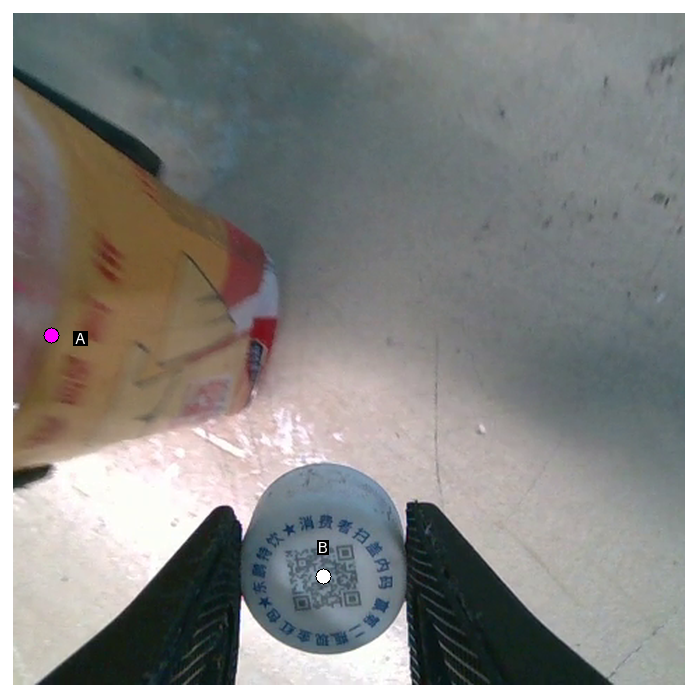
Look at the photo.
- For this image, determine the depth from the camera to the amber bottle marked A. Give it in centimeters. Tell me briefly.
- Around 7.1 centimeters.
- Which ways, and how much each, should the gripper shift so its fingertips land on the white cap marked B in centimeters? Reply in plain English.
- 0.0 centimeters left, 0.6 centimeters down and 0.4 centimeters back in the hand's frame.
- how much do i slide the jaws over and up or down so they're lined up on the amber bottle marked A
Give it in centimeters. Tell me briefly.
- Shift it 3.6 centimeters left and 4.1 centimeters up.
